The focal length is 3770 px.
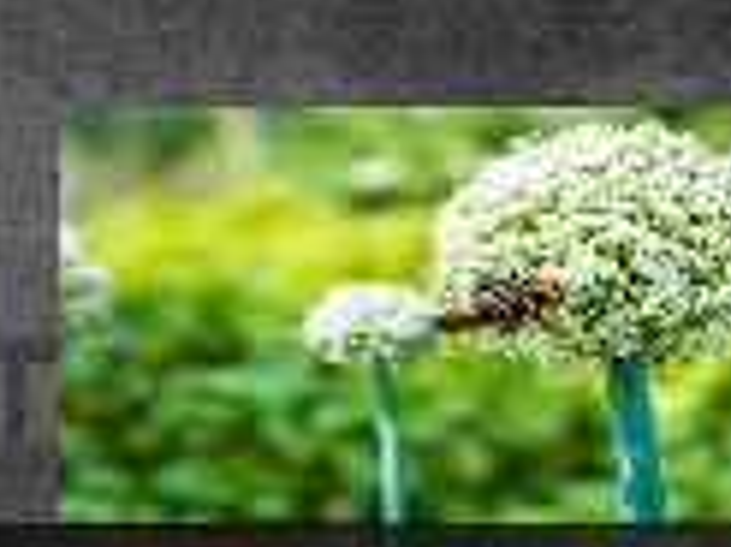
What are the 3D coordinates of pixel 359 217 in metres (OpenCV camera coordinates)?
(0.00, -0.05, 3.28)

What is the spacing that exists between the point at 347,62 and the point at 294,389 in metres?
0.29

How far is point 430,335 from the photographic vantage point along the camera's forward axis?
328 centimetres

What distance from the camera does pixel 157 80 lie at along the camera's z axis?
3.29 m

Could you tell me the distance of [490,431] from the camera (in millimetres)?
3278

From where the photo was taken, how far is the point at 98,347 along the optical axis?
3.32 m

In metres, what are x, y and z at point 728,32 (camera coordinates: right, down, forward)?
(0.31, -0.21, 3.23)

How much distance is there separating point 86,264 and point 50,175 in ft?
0.27

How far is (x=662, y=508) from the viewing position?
326cm

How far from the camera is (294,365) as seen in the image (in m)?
3.30

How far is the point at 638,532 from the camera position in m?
3.22

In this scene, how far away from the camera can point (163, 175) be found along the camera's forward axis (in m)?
3.29

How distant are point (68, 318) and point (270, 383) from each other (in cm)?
18

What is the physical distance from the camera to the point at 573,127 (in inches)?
128

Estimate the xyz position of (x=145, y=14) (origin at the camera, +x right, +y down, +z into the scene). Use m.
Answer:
(-0.19, -0.22, 3.29)
